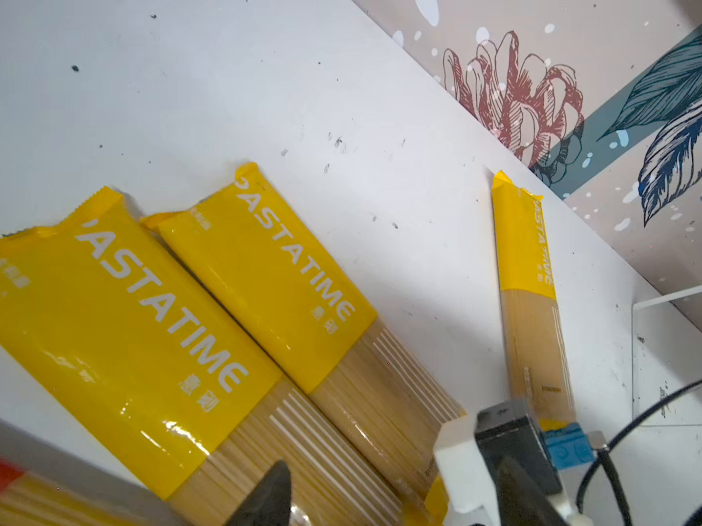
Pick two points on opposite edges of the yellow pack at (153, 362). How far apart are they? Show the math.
Real span ≈ 14.8 cm
Edge pixels: (14, 235), (229, 432)
Apparent span = √((229 - 14)² + (432 - 235)²) = 292 px
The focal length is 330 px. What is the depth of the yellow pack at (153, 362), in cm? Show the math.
Depth = focal length · real span / apparent span = 330 · 14.8 / 292 = 16.7 cm
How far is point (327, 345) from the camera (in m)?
0.233
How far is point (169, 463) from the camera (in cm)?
17.1
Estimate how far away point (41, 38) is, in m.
0.225
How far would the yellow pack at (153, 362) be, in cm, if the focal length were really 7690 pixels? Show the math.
Depth = focal length · real span / apparent span = 7690 · 14.8 / 292 = 389.8 cm
